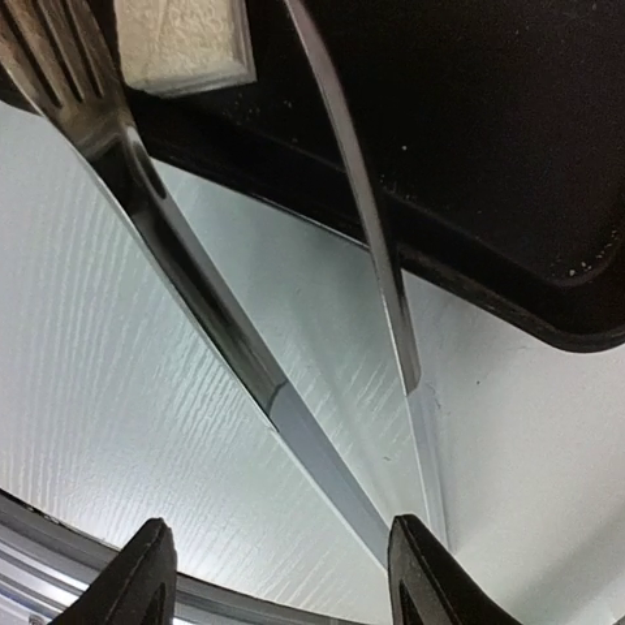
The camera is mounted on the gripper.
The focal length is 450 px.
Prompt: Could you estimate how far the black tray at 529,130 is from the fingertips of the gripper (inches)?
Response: ~5 in.

